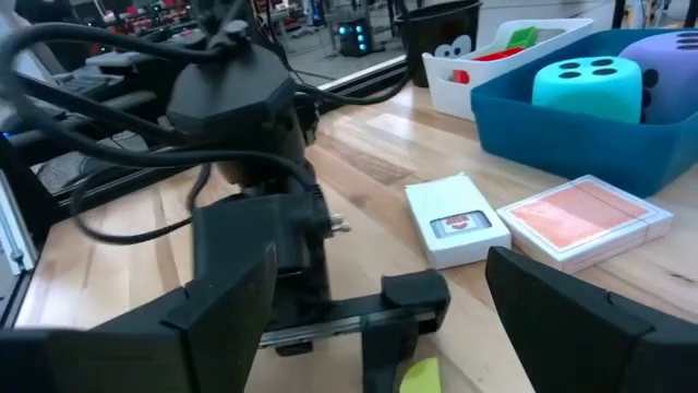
Which one, the white card pack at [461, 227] or the blue tray at [568, 143], is farther from the gripper's fingertips? Format: JSON
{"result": "blue tray"}
Against the cyan die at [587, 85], is the white card pack down or up in the picture? Format: JSON
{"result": "down"}
To reach the cyan die, which way would the white card pack need to slide across the image, right or left? Format: JSON
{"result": "right"}
Suppose the gripper extends 0.3 m forward. Do the fingertips end up beyond the point level with the cyan die? Format: JSON
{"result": true}
